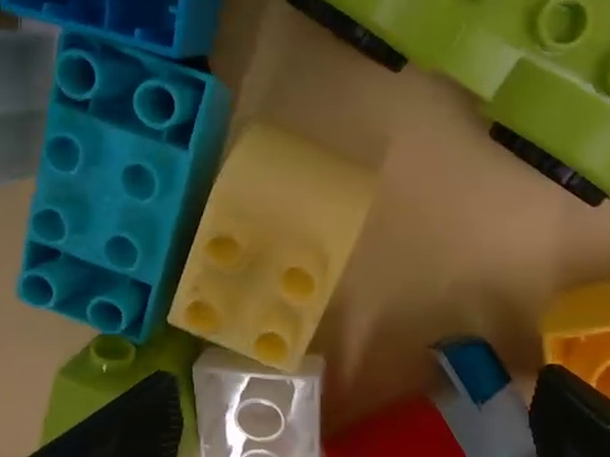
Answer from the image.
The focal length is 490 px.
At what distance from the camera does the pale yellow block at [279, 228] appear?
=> About 4.2in.
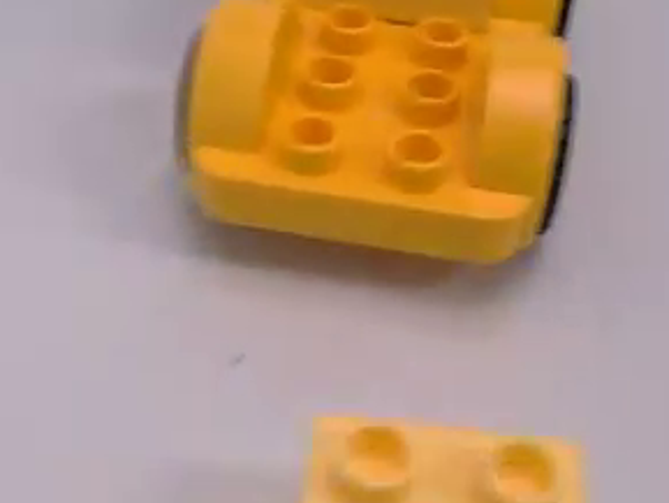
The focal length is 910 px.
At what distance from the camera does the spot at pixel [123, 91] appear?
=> About 7.3in.
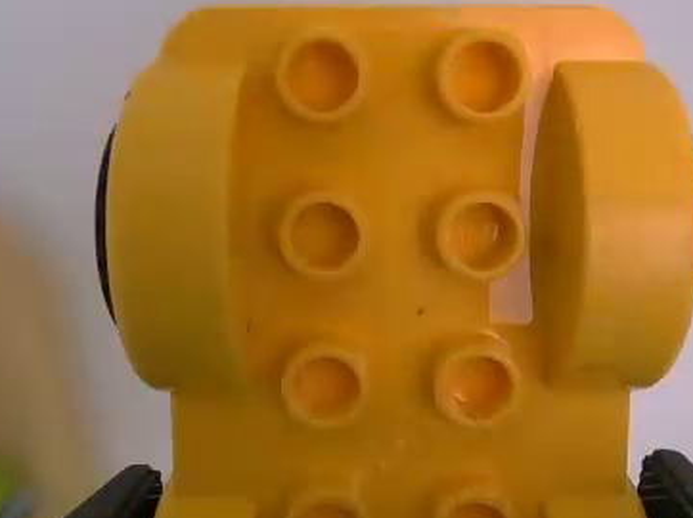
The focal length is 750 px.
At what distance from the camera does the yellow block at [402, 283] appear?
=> About 2.9in.
